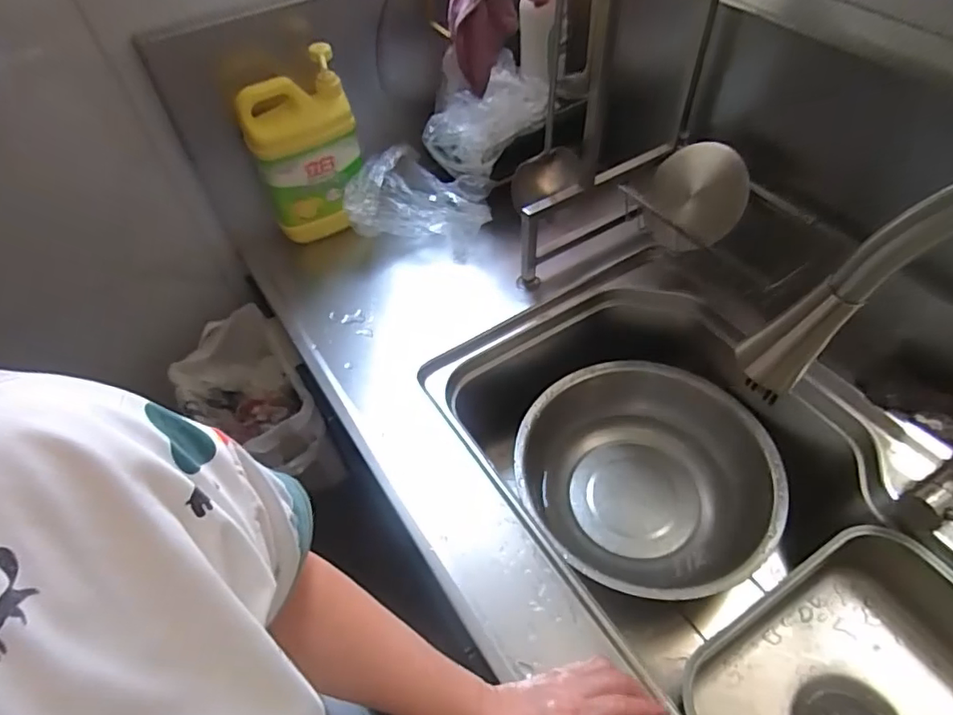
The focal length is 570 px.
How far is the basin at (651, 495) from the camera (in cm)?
79.4
